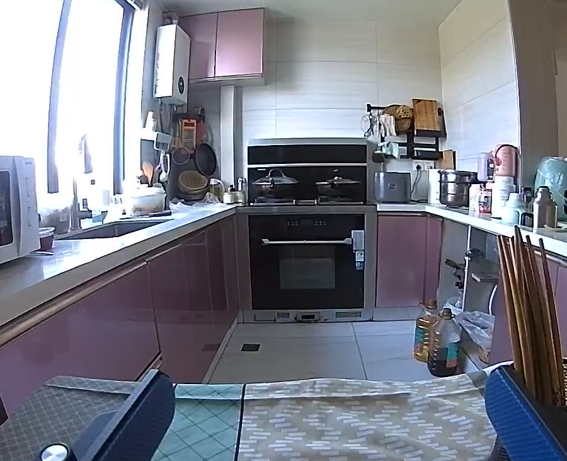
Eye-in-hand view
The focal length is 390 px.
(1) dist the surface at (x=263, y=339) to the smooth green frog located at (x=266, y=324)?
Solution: smooth green frog not visible
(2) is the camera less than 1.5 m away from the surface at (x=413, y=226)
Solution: no
